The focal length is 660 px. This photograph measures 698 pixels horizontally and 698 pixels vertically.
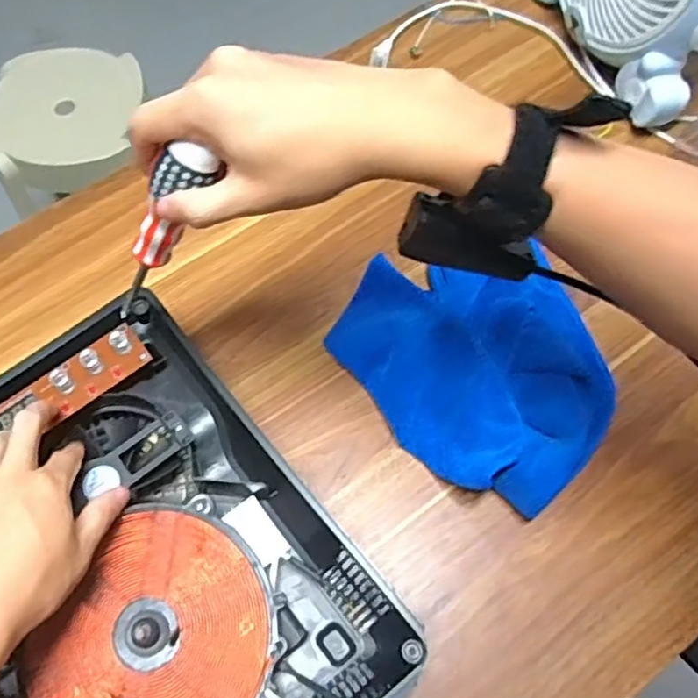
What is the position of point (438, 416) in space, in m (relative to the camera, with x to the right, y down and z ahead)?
(0.064, 0.051, 0.500)

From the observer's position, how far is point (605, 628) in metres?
0.46

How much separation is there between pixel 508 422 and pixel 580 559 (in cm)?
10.8

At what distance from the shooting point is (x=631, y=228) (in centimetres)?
30.5

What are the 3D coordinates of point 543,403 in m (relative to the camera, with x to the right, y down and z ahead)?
(0.138, 0.040, 0.492)

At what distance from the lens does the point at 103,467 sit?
451 mm

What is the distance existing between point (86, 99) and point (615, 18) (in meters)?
0.82

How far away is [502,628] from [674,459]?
0.640ft

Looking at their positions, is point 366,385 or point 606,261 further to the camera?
point 366,385

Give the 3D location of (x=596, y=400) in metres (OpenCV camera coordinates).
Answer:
(0.182, 0.039, 0.512)

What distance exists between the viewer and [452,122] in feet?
0.98

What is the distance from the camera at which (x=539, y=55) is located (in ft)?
2.35

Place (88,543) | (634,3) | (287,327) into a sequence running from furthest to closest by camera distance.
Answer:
1. (634,3)
2. (287,327)
3. (88,543)

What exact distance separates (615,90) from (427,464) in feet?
1.42

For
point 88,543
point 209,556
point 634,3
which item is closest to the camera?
point 88,543

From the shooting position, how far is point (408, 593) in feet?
1.55

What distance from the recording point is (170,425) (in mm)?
470

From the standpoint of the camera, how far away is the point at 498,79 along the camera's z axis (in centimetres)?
72.4

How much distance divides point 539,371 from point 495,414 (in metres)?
0.05

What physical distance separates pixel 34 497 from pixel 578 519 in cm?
37.2

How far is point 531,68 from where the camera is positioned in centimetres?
71.9

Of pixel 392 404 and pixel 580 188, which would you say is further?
pixel 392 404

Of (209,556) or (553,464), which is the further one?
(553,464)
